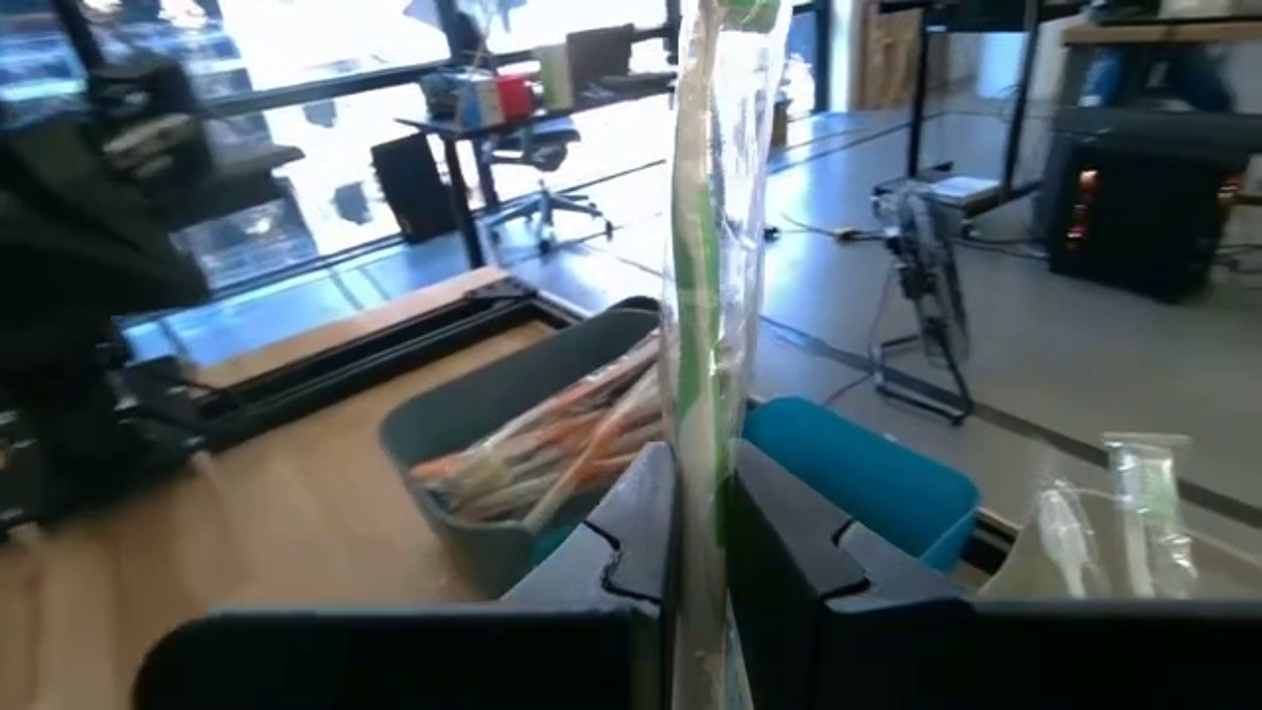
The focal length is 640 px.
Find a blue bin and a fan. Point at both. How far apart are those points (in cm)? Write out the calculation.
Blue bin: at (910, 496), depth: about 32.9 cm
Fan: at (917, 223), depth: about 175.4 cm
Offset in the image plane: about 75.3 cm
Depth offset = 175.4 - 32.9 = 142.5 cm
Straight-line distance = sqrt(offset in the image plane^2 + depth offset^2) = sqrt(75.3^2 + 142.5^2) = 161.2 cm
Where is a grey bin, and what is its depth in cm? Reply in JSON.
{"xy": [454, 415], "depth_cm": 40.5}
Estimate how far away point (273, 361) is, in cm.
60.5
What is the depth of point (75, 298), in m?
0.212
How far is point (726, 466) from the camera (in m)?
0.093
